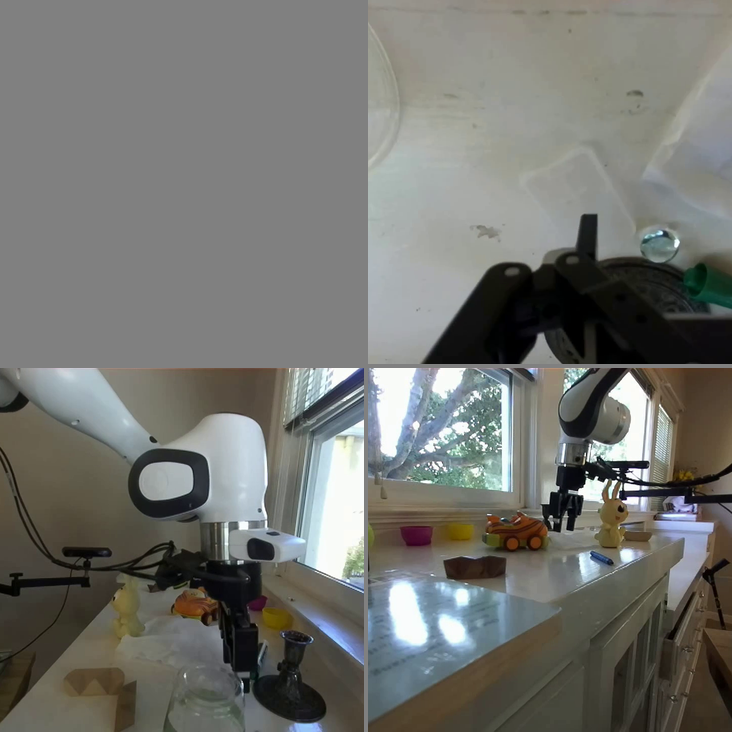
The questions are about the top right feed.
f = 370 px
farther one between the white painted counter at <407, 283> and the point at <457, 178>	the white painted counter at <407, 283>
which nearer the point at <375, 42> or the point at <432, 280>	the point at <375, 42>
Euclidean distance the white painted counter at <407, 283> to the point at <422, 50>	12.3 cm
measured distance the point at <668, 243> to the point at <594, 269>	7.0 cm
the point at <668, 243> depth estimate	17.1 cm
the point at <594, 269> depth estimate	11.6 cm
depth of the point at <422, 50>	15.2 cm
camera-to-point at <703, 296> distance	16.8 cm
